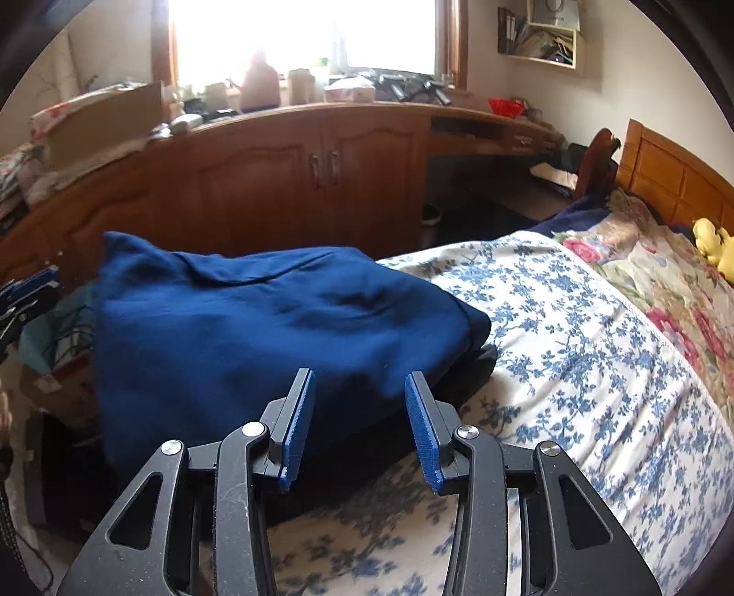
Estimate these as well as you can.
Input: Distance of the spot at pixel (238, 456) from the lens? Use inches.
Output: about 2.5 inches
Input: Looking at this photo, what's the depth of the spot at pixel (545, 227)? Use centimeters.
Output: about 62.6 centimeters
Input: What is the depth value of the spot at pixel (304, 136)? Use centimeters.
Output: about 61.5 centimeters
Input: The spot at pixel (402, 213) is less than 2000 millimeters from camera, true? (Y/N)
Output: Y
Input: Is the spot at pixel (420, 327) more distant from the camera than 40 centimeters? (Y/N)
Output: N
